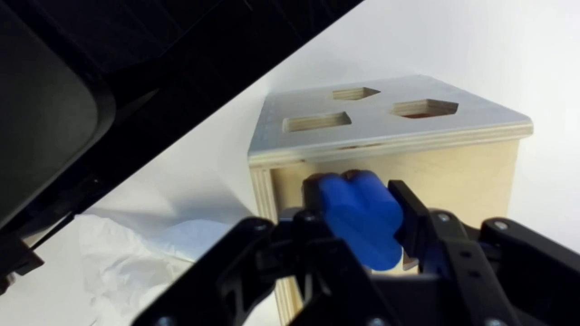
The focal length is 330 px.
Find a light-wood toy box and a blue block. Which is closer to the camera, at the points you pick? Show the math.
Light-wood toy box: at (462, 176), depth ≈ 18.4 cm
Blue block: at (362, 222), depth ≈ 14.5 cm
Comparison: 14.5 < 18.4
Answer: blue block
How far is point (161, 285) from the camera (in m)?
0.34
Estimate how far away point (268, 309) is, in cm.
40.3
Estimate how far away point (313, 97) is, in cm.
26.5
